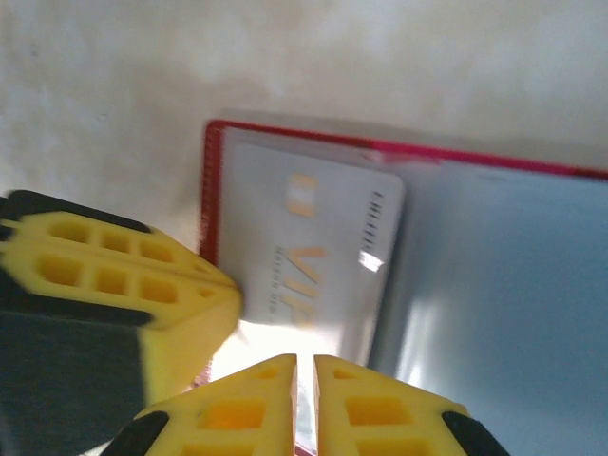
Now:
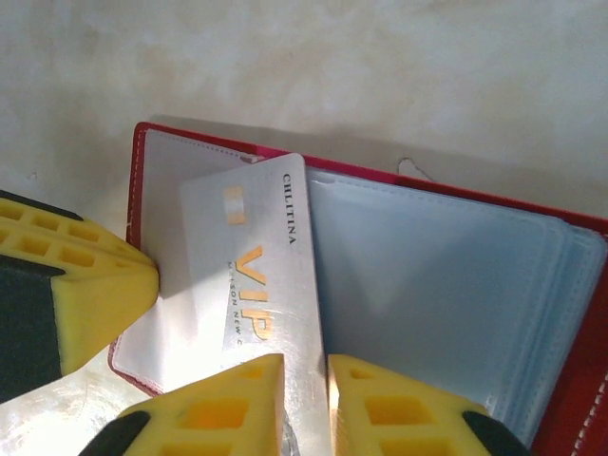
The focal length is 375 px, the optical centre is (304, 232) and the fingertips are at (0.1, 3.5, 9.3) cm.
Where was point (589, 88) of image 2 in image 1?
out of view
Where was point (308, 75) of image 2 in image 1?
[513, 35]
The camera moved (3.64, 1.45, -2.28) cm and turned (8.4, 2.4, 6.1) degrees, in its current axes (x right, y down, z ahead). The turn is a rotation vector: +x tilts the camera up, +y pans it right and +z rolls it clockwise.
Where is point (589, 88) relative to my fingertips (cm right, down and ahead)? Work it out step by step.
Match in image 1: out of view, so can't triangulate
Depth ~ 8.5 cm
Right of the camera = (x - centre x) * depth / focal length = (589 - 304) * 8.5 / 375 = 6.5 cm
Down from the camera = (y - centre y) * depth / focal length = (88 - 232) * 8.5 / 375 = -3.3 cm
Offset = (right, down, depth) - fingertips = (6.5, -3.3, 8.5) - (0.1, 3.5, 9.3) = (6.4, -6.8, -0.8) cm
Would closing now pinch that exact spot? no
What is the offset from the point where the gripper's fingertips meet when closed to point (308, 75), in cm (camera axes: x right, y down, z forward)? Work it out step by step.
Match in image 1: (513, 35)
Lens distortion: small
Without the rotation = (513, 35) rotated by (-8.4, -2.4, -6.1) degrees = (463, 86)
Shift in x = 463 - 308 = 155 px
Pixels from centre = 463 - 304 = 159 px
Depth = (focal length * move right - pixels from centre * move ahead) / shift = (375 * 3.64 - 159 * (-2.28)) / 155 = (1365 - (-362.52)) / 155 = 1727.52 / 155 = 11.1 cm
Right of the camera = (x - centre x) * depth / focal length = (308 - 304) * 11.1 / 375 = 0.1 cm
Down from the camera = (y - centre y) * depth / focal length = (75 - 232) * 11.1 / 375 = -4.6 cm
Offset = (right, down, depth) - fingertips = (0.1, -4.6, 11.1) - (0.1, 3.5, 9.3) = (0.0, -8.1, 1.8) cm
Would closing now pinch that exact spot? no
